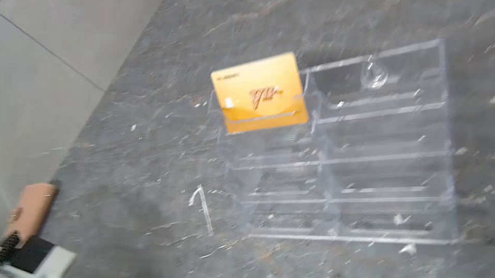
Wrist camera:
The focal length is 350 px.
Would you mind estimating how wide the gold card is? 5.2 centimeters
